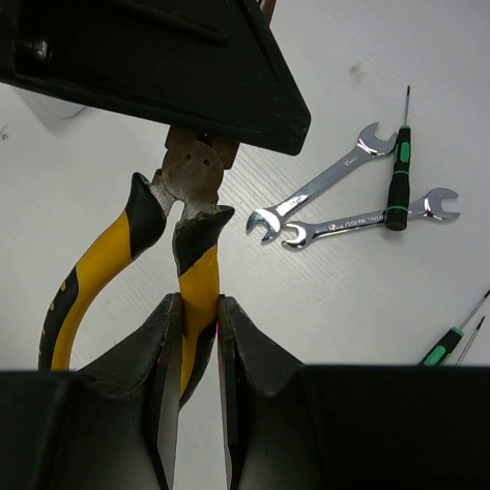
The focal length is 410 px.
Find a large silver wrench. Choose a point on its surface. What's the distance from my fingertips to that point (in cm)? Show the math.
Where the fingertips would meet: at (199, 304), depth ≈ 14.9 cm
Large silver wrench: at (370, 147), depth ≈ 35.8 cm
Forward = object depth − fingertip depth = 35.8 − 14.9 = 20.9 cm
Right of the fingertips ≈ 15.0 cm
Down from the fingertips ≈ -10.8 cm
Total distance = √(forward² + right² + down²) = √(20.9² + 15.0² + (-10.8)²) = 27.9 cm
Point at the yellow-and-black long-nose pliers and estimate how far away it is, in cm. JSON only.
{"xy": [197, 157], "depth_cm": 12.6}
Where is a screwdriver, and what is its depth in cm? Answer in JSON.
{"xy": [436, 356], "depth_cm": 29.6}
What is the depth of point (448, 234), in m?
0.330
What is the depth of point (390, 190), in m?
0.334
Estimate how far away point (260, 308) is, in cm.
33.3
